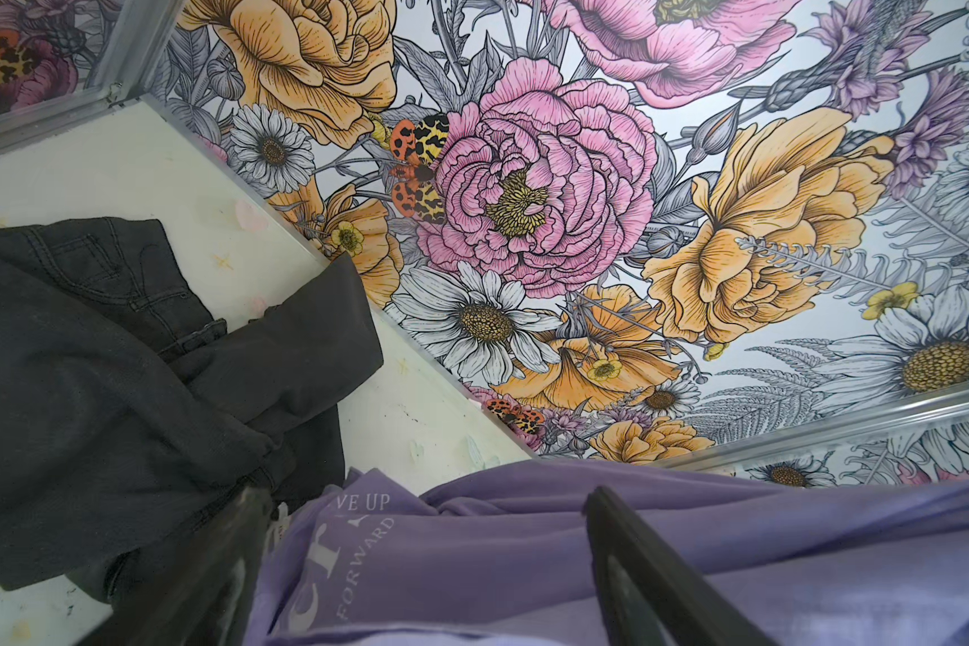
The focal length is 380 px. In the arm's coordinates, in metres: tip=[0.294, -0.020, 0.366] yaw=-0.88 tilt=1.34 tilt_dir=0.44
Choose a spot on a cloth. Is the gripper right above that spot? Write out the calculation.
Cloth: at (90, 417)
Going straight down, the gripper lands at: (52, 630)
Gap right in the picture ≈ -0.052 m (measured parallel to the ground, though from here the point appears right of the landing spot)
Gap up in the picture ≈ 0.108 m
Picture right, in the arm's axes = (cos(yaw), sin(yaw)) = (cos(-0.88), sin(-0.88)) = (0.637, -0.771)
Picture up, in the arm's axes = (-sin(yaw), cos(yaw)) = (0.771, 0.637)
Move = gap right × picture right + gap up × picture up = -0.052 × (0.637, -0.771) + 0.108 × (0.771, 0.637) = (0.050, 0.109) m
Target = tip + move = (0.294, -0.020) + (0.050, 0.109) = (0.344, 0.089) m
Length of the move = √(0.050² + 0.109²) = 0.120 m
Lined up (within 0.02 m)? 0.120 ≥ 0.02, so no
